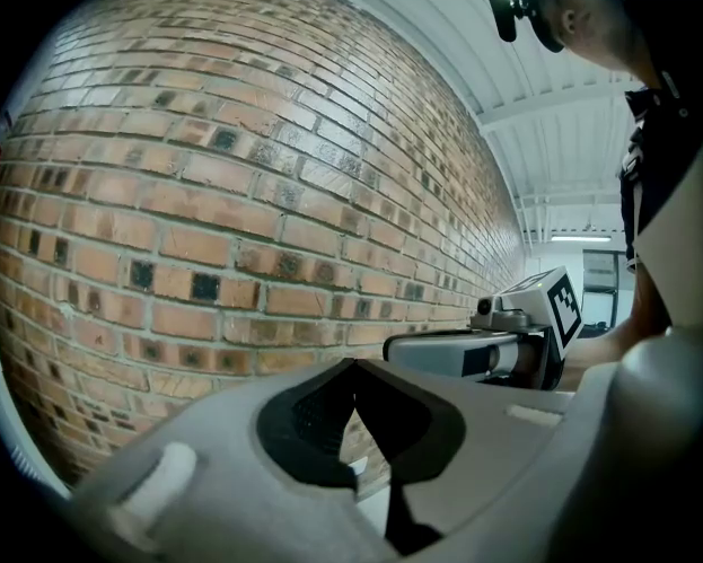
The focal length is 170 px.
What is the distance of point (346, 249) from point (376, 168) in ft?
0.72

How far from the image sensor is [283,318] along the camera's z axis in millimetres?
283

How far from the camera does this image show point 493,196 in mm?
971

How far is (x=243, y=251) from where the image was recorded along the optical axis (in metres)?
0.24

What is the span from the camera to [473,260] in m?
0.73

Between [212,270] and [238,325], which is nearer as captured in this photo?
[212,270]

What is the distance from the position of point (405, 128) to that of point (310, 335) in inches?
25.22

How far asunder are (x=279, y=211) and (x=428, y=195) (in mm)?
453

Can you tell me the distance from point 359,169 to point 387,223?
0.14 metres

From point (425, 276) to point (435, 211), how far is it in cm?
22.2

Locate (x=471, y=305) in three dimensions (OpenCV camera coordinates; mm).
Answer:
(605, 121, 759)

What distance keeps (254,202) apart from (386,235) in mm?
287

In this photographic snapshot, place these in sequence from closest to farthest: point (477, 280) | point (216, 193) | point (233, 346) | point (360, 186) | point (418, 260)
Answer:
point (216, 193) < point (233, 346) < point (360, 186) < point (418, 260) < point (477, 280)

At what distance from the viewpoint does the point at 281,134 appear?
241 millimetres

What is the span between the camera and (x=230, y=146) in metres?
0.20

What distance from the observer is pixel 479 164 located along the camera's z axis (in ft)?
2.61

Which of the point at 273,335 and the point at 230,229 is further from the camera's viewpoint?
the point at 273,335

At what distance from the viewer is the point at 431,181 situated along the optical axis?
0.49 meters

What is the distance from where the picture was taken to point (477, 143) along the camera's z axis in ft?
2.69

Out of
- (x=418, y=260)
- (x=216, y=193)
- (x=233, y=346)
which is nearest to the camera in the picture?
(x=216, y=193)

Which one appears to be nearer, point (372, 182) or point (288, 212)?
point (288, 212)

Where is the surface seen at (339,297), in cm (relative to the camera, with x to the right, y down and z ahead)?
(-2.5, 3.2, 34.1)

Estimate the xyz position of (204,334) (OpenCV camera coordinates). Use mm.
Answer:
(-230, 84, 213)
